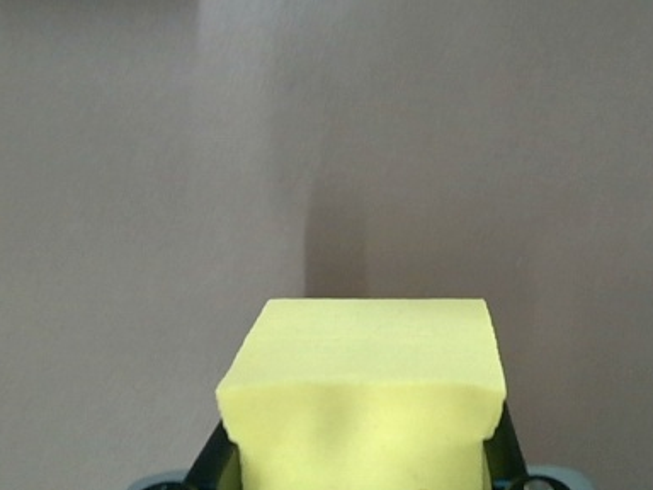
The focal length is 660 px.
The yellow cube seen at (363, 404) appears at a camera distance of 14.0 cm.
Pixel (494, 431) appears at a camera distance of 13.7 cm.
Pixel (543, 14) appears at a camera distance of 19.9 cm.
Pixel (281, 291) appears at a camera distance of 22.2 cm.
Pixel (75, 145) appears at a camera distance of 21.8 cm.
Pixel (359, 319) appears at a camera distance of 17.7 cm.
